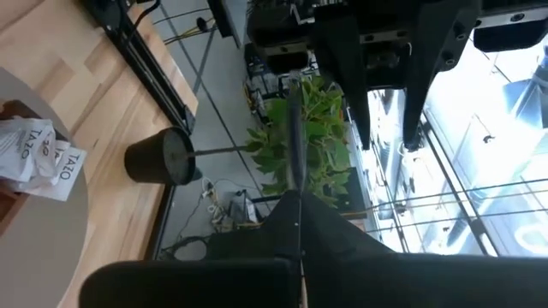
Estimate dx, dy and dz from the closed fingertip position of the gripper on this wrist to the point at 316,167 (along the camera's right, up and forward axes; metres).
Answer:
(0.064, 0.000, 0.352)

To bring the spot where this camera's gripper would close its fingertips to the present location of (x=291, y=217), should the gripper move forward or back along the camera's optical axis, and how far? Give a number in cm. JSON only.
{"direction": "back", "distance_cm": 3.0}

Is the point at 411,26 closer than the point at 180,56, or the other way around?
the point at 411,26

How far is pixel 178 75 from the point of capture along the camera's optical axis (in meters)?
0.801

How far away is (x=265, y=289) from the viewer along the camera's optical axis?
3.5cm

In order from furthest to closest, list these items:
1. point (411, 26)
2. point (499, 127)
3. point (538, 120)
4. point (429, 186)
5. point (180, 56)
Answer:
point (429, 186), point (499, 127), point (538, 120), point (180, 56), point (411, 26)

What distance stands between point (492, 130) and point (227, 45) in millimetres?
3863

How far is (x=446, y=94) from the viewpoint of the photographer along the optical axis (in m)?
4.072

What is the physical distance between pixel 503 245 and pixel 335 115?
161.70 inches

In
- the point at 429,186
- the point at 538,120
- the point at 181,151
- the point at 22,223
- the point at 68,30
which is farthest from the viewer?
the point at 429,186

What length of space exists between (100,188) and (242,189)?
3.220m

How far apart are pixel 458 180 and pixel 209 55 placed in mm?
3778

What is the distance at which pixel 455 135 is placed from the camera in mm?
4010

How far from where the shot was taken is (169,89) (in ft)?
2.323

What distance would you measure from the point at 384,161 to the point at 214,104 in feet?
9.437

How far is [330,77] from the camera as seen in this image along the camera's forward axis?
20.3 cm

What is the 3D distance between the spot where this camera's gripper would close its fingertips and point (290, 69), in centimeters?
14.9

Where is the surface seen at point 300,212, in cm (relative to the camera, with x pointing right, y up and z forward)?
(0.9, -1.7, 8.4)

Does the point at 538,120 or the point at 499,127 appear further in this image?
the point at 499,127

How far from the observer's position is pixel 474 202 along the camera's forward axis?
3.606 m

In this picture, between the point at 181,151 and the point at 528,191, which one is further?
the point at 528,191

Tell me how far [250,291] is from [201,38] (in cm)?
376.4

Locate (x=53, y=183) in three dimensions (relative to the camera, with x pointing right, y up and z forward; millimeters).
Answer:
(-246, -31, 310)

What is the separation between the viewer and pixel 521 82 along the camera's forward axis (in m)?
3.203

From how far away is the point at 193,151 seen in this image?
61.4cm

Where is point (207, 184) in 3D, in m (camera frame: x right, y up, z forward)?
(-0.625, -0.276, 2.723)

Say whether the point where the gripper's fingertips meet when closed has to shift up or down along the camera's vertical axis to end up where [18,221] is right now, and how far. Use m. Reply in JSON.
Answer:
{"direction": "down", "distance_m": 0.061}
